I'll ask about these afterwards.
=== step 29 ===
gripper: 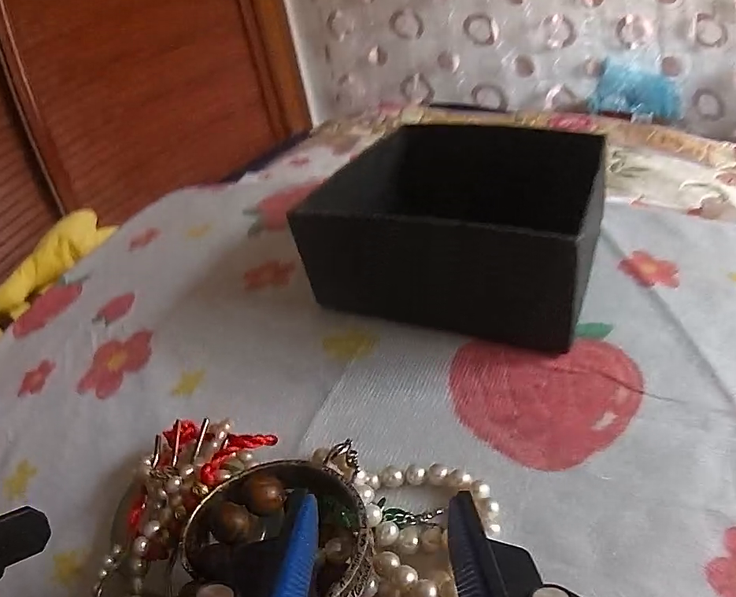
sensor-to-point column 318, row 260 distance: 22.5 cm
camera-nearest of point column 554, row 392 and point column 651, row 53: Point column 554, row 392
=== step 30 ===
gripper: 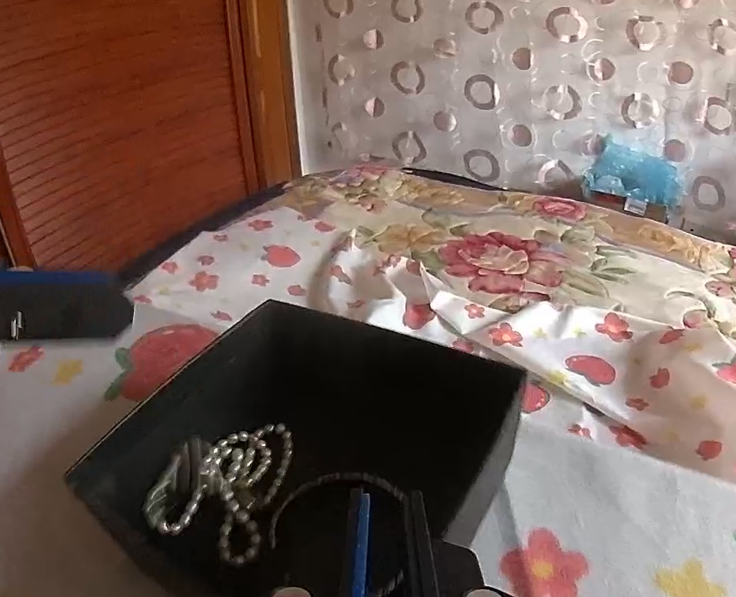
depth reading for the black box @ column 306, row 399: 23.0 cm
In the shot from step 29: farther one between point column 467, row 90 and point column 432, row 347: Point column 467, row 90
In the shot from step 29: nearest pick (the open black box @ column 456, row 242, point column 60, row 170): The open black box @ column 456, row 242
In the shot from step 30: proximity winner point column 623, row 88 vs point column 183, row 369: Point column 183, row 369
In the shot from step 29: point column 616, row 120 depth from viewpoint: 117.7 cm
